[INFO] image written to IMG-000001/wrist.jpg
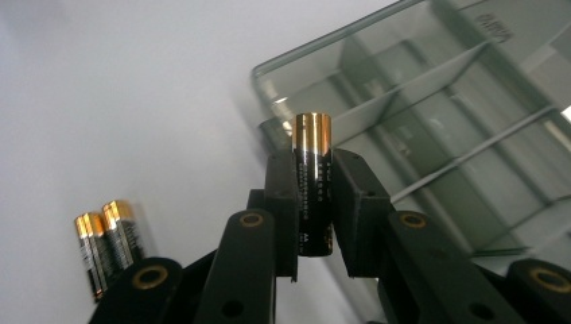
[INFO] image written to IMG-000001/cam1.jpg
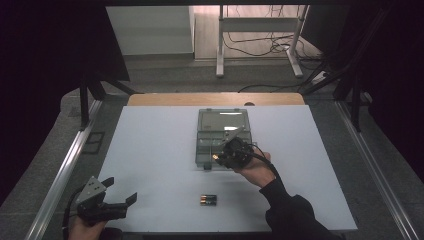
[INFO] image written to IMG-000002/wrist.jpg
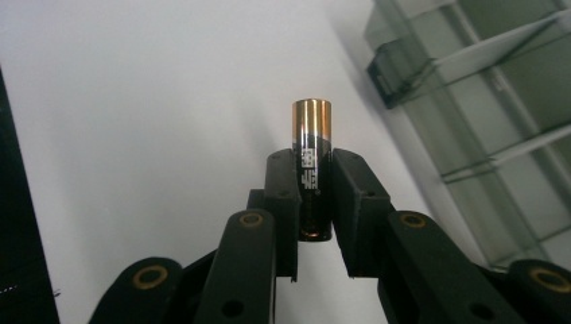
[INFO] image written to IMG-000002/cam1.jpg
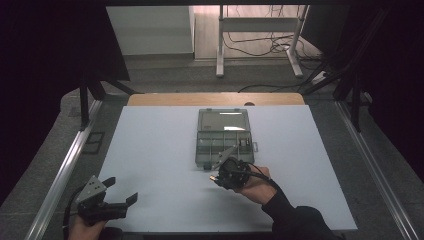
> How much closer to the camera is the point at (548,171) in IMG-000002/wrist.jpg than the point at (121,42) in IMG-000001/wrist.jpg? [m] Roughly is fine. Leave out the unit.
0.06
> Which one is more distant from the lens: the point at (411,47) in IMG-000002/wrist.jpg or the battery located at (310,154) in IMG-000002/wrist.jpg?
point at (411,47) in IMG-000002/wrist.jpg
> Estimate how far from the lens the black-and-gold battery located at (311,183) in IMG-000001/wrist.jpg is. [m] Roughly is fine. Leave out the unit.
0.09
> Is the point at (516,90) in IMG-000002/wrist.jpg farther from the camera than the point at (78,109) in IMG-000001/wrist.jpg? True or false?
false
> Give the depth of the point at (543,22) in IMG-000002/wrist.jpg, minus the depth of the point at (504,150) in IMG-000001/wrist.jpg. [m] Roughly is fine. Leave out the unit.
-0.05
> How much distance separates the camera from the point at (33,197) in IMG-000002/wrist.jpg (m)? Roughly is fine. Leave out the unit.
0.16
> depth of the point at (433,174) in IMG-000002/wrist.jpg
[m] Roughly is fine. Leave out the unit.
0.16
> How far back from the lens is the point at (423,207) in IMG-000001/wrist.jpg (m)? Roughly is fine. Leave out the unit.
0.17
